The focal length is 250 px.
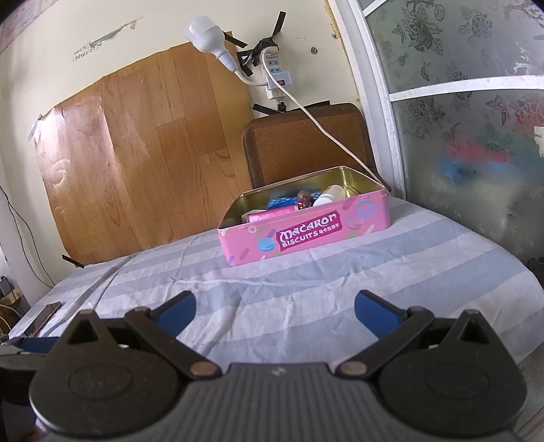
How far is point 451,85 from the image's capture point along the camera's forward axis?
357 mm

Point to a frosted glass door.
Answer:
(476, 136)

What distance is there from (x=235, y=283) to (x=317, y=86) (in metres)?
0.599

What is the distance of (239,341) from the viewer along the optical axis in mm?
265

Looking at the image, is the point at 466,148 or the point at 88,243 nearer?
the point at 466,148

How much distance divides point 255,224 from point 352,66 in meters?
0.592

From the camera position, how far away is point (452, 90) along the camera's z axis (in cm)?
36.3

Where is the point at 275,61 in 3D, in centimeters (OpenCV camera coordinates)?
(-1.0, -46.3, 56.0)

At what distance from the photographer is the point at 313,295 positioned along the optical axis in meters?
0.306

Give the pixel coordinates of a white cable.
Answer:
(312,118)

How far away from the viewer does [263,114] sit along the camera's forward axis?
642 mm

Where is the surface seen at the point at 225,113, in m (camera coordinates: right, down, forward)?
(-0.143, -0.324, 0.612)

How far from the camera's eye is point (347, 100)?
664mm

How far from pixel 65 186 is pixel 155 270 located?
0.488m

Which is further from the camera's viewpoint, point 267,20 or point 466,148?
point 267,20

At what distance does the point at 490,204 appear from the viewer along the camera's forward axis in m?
0.383

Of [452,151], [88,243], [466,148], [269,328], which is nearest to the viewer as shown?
[269,328]

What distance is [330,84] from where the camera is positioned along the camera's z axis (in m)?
0.642

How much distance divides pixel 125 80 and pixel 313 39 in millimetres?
566
